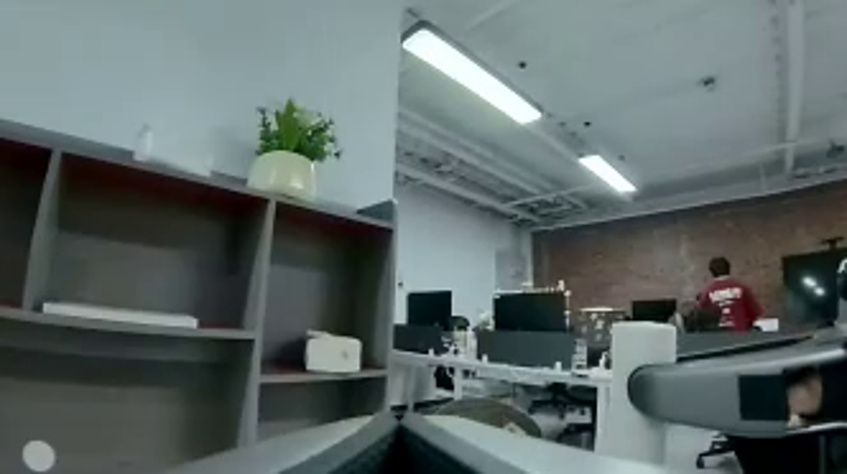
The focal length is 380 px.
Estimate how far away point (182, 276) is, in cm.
57.6
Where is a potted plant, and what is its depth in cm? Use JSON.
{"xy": [294, 136], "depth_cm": 60.4}
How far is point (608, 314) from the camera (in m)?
2.287
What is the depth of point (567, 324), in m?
2.313
